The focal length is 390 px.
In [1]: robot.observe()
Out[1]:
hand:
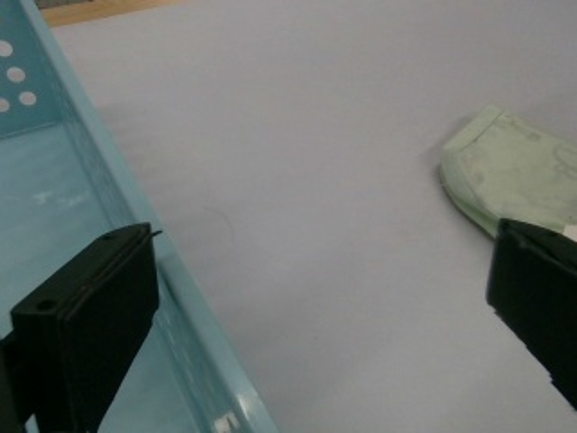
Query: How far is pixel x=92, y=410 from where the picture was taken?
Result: 66 mm.
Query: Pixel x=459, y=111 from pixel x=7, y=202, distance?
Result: 307 mm.
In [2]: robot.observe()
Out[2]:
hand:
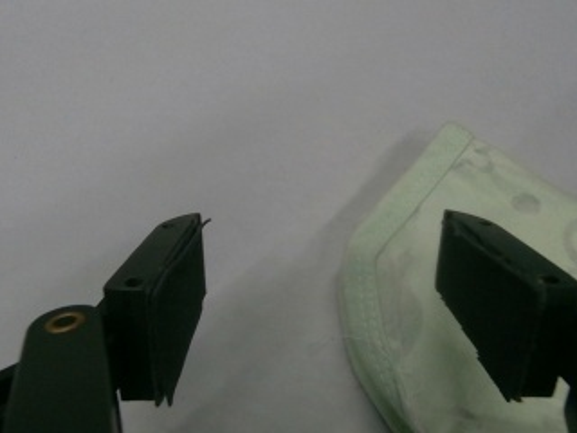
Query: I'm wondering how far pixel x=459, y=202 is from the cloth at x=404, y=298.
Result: 45 mm.
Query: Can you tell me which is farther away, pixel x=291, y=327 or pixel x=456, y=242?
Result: Pixel x=291, y=327.
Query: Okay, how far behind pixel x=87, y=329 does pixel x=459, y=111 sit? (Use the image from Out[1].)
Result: 237 mm.
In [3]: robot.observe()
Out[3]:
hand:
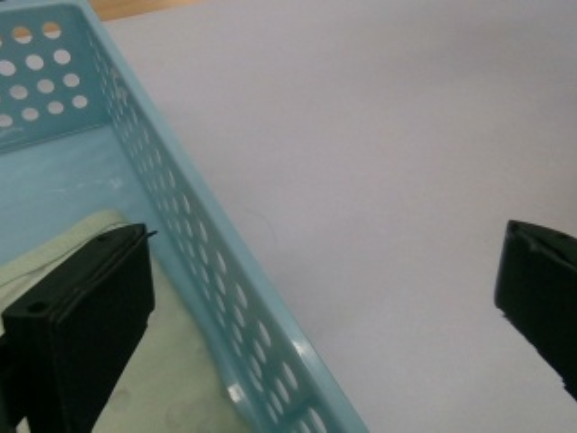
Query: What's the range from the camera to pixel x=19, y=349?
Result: 60 mm.
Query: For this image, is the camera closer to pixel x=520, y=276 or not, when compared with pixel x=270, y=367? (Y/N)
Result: Y.
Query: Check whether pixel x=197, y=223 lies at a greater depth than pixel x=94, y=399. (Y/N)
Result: Y.
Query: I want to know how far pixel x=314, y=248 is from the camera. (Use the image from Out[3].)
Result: 228 mm.
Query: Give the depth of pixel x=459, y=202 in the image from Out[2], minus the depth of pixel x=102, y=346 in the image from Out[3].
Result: 62 mm.
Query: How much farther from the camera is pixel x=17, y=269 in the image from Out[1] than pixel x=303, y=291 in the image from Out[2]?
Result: 55 mm.
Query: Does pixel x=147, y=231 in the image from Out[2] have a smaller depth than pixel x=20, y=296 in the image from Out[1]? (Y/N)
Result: Y.
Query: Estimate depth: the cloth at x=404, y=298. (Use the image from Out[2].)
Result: 108 mm.
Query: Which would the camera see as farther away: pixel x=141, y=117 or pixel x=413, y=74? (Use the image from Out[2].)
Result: Pixel x=413, y=74.
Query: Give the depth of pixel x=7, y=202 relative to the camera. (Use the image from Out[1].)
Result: 209 mm.
